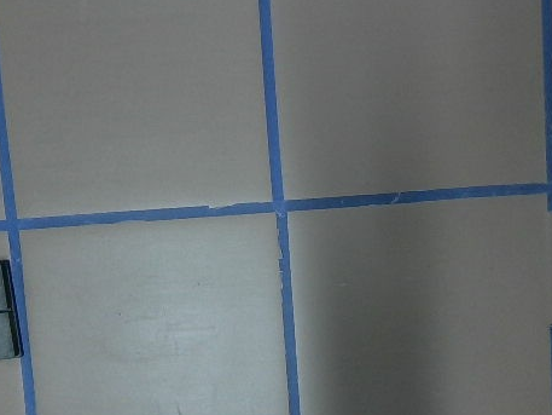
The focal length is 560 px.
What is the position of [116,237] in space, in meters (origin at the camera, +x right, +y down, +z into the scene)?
(-0.142, 0.027, 0.505)

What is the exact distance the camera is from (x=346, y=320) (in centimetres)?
49.8

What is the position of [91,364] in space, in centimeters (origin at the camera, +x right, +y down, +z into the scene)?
(-16.8, 14.3, 50.8)

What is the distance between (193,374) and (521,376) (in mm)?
297

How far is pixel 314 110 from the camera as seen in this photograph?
0.50 metres

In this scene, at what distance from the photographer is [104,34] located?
503 millimetres

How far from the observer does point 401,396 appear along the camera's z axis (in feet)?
1.63

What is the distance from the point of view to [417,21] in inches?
19.37

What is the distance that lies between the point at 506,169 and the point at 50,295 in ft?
1.39

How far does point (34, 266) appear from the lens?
0.51 meters

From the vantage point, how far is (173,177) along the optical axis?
0.50 m

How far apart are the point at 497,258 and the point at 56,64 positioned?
1.392ft

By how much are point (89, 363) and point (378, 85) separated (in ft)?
1.18

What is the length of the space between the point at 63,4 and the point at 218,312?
0.986ft

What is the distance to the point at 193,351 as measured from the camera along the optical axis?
50.5cm

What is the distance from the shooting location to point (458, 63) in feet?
1.61

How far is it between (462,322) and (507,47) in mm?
245

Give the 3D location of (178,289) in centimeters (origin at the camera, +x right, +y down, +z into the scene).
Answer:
(-8.8, 7.4, 50.4)
